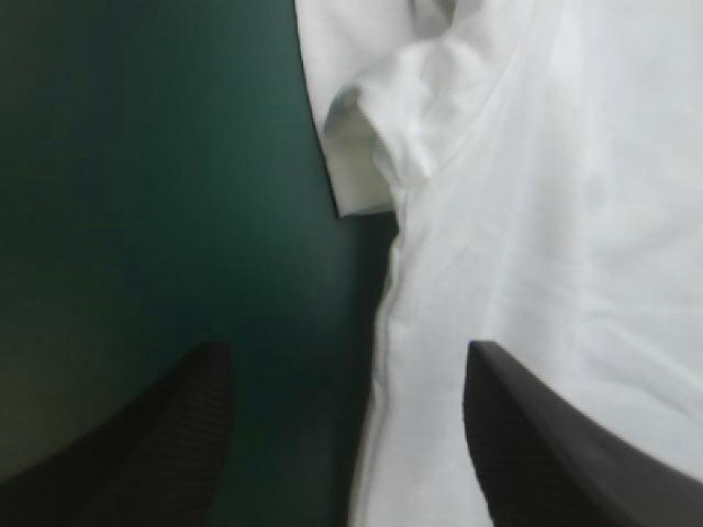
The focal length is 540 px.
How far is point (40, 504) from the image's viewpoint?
61mm

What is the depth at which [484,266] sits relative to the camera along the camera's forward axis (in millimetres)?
174

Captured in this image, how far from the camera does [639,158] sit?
7.31 inches

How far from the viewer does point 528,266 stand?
17.7 centimetres

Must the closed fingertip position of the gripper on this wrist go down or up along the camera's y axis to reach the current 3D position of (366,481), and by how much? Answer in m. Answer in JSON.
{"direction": "down", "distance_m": 0.039}

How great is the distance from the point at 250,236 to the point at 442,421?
3.14 inches

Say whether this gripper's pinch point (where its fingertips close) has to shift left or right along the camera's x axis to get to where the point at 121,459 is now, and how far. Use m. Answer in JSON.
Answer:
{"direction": "left", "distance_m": 0.031}

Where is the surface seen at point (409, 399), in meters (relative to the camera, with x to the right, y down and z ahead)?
(0.018, 0.048, 0.162)

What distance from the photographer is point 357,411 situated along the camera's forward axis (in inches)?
6.54

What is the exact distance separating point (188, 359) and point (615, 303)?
5.50 inches

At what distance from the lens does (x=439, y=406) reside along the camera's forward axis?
16.4cm

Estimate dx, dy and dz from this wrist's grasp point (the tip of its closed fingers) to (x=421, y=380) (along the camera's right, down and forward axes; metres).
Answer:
(0.021, 0.012, 0.044)

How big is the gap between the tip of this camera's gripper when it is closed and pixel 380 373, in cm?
4.2

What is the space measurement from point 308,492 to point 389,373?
0.043m

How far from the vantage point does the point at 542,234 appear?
17.8 cm

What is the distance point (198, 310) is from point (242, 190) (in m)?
0.038

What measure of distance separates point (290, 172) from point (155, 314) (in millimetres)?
58

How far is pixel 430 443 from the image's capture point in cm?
16.1

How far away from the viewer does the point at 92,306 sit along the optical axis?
0.157 meters

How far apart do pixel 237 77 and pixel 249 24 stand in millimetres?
18

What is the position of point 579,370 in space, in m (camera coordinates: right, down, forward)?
(0.074, 0.043, 0.175)

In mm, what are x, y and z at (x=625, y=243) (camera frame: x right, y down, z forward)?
(92, 2, 180)
